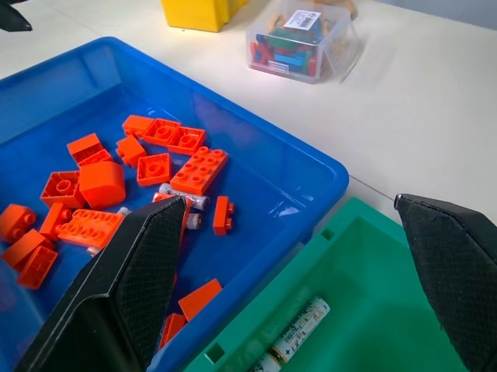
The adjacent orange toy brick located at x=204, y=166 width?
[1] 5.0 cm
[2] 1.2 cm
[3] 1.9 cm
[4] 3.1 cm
[4] 3.1 cm
